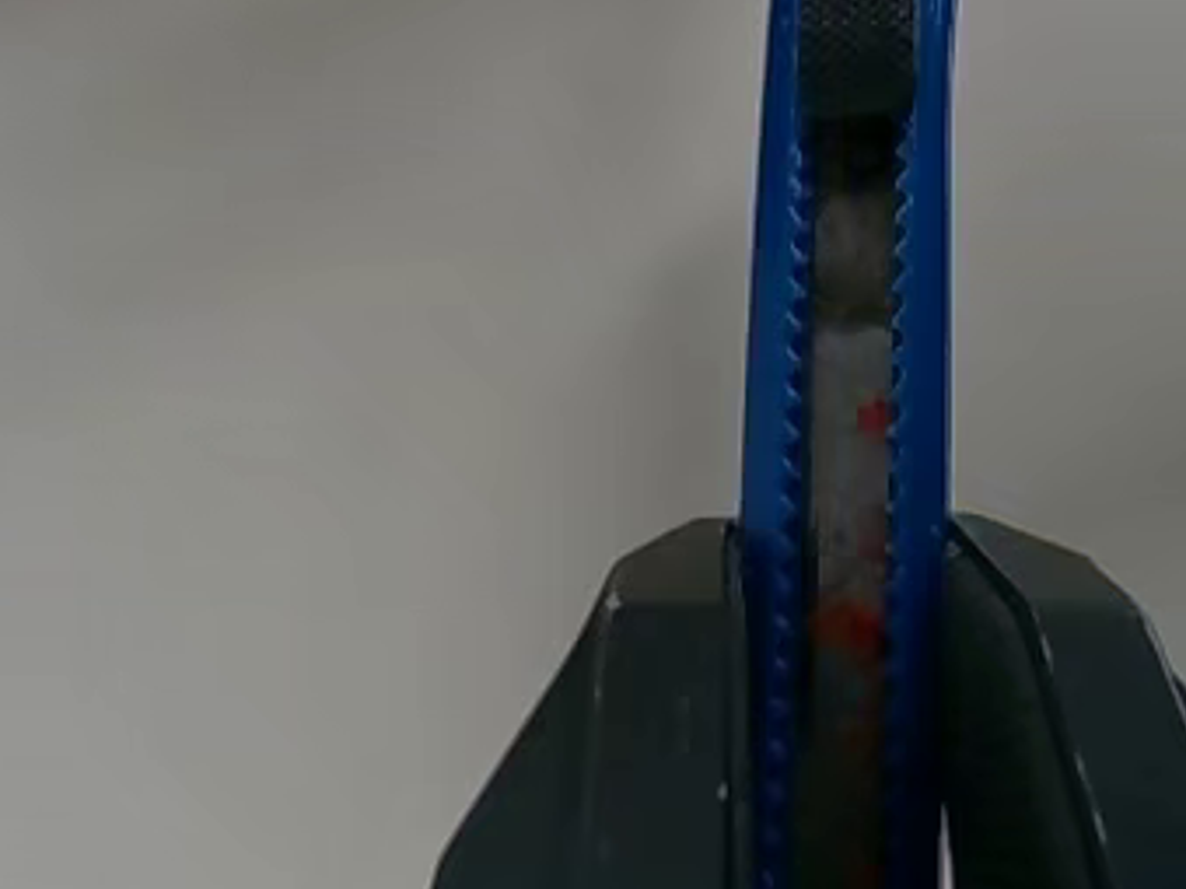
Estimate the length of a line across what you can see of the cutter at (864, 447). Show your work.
True size ≈ 1.4 cm
Opposite edges: (742, 443), (945, 450)
Apparent size = √((945 - 742)² + (450 - 443)²) = 203 px
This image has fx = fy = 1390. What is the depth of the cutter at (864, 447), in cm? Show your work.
Distance = focal length × true size / apparent size = 1390 × 1.4 / 203 = 9.6 cm
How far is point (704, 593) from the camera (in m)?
0.080
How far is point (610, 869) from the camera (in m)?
0.063
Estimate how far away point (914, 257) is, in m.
0.097
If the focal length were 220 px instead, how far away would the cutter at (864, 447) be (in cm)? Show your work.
Distance = focal length × true size / apparent size = 220 × 1.4 / 203 = 1.5 cm
